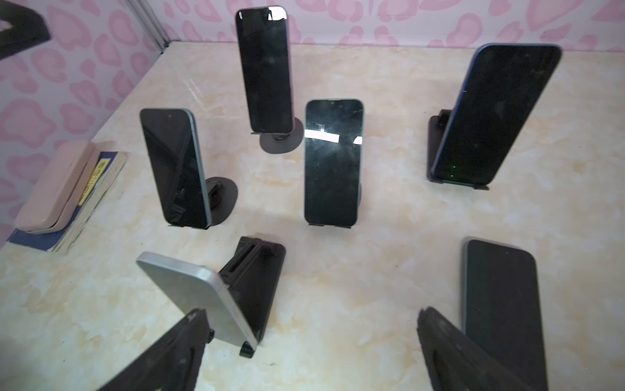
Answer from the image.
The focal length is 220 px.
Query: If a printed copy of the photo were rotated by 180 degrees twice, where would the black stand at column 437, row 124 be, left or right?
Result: Right
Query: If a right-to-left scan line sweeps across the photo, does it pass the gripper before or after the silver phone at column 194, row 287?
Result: Before
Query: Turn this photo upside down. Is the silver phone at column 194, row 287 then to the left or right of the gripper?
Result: Right
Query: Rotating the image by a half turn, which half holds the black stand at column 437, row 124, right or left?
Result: Left
